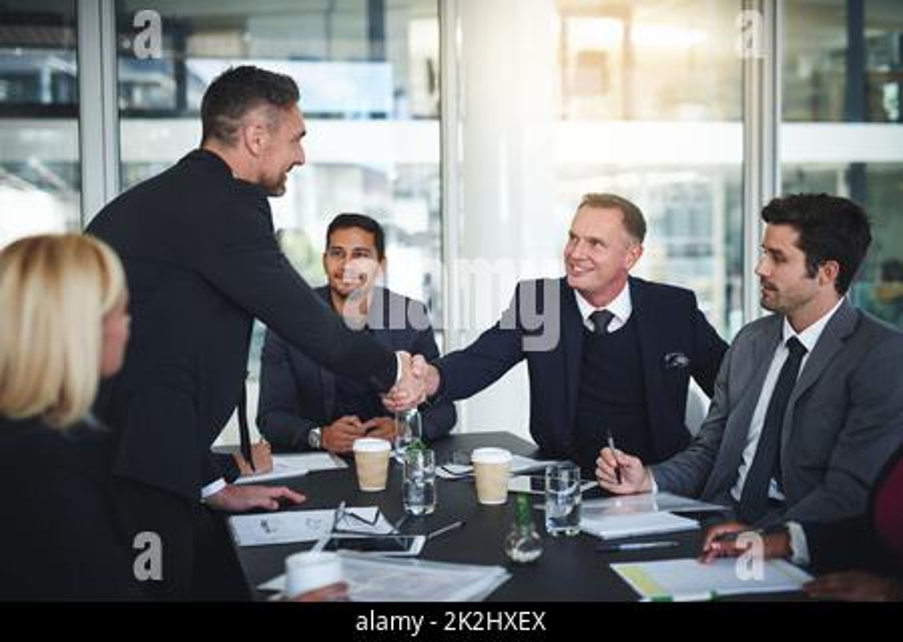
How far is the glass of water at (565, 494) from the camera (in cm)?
188.5
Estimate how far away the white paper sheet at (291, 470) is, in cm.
260.5
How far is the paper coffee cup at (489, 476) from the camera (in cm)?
212.5
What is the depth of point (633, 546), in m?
1.75
